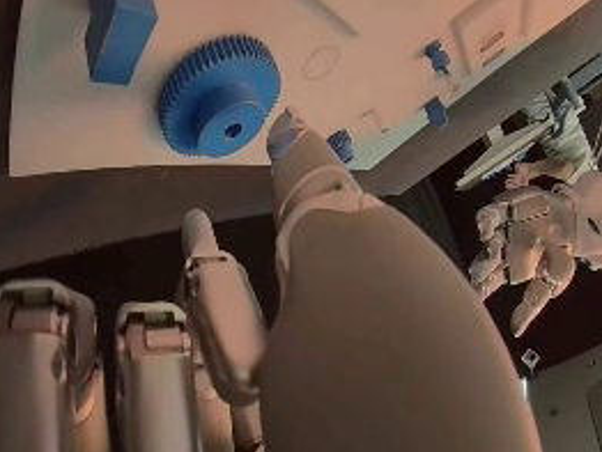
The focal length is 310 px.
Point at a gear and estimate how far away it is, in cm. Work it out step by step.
Position in the image: (217, 97)
Edge pixels: (182, 155), (252, 39)
Apparent size = √((252 − 182)² + (155 − 39)²) = 135 px
Physical size ≈ 5.7 cm
Depth = focal length × physical size ÷ apparent size = 310 × 5.7 ÷ 135 = 13.1 cm
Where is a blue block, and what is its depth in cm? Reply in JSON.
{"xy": [118, 19], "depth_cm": 6.4}
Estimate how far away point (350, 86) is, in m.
0.197
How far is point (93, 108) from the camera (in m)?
0.116
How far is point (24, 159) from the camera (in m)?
0.115
